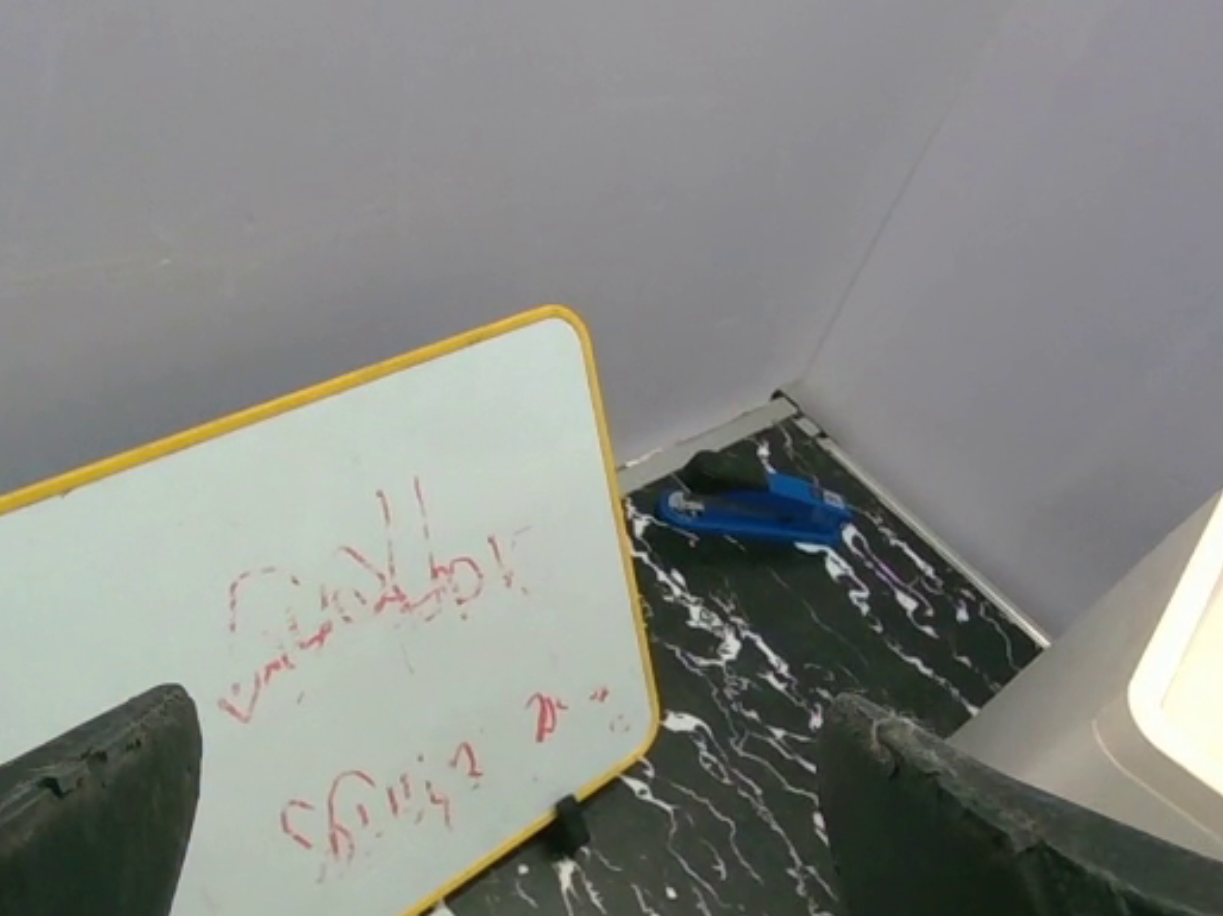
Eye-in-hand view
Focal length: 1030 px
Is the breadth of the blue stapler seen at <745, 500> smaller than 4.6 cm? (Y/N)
N
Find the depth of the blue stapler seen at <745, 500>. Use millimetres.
796 mm
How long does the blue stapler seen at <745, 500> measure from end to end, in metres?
0.138 m
